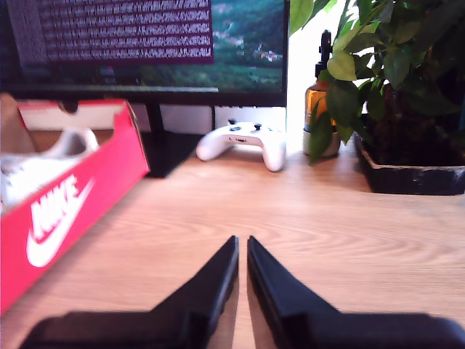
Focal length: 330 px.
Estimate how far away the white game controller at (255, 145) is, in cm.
56.5
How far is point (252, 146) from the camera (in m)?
0.60
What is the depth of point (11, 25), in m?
0.53
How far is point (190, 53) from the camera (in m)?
0.45
